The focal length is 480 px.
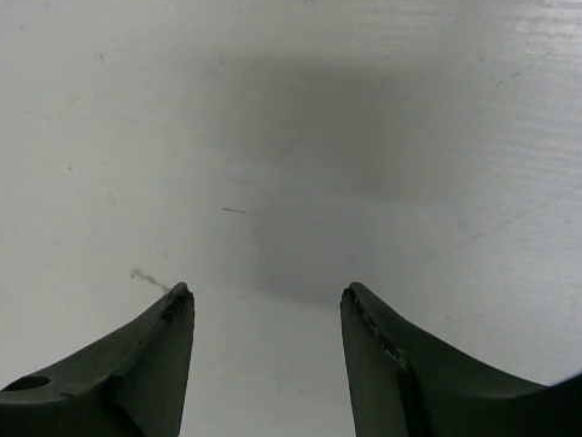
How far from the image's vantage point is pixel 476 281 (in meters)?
0.178

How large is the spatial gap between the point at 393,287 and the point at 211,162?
0.287 ft

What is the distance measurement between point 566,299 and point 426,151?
0.238 ft

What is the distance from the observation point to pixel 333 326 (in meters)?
0.208

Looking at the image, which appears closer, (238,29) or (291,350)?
(238,29)

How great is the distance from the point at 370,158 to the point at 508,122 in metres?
0.045

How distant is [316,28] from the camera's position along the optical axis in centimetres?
15.7

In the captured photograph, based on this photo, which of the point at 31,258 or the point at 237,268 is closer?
the point at 237,268

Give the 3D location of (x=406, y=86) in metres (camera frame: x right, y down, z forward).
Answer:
(0.037, -0.042, 0.156)

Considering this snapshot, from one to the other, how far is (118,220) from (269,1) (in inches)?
4.75

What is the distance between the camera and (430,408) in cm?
6.5

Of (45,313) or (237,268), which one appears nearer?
(237,268)

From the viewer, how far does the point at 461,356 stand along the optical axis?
9.0 cm

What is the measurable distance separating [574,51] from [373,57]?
56mm

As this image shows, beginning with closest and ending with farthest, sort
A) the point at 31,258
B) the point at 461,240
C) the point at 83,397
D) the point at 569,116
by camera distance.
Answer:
the point at 83,397 < the point at 569,116 < the point at 461,240 < the point at 31,258

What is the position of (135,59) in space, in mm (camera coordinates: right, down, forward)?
(-60, -61, 182)

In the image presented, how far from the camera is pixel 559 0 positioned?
135 mm

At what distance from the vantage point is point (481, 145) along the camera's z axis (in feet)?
0.515

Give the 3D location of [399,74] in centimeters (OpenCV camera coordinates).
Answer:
(3.4, -4.6, 15.5)

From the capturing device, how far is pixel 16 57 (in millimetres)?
198

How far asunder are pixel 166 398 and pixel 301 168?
0.101m

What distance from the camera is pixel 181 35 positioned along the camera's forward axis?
172 mm

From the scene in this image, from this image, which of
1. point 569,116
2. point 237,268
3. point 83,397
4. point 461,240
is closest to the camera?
point 83,397
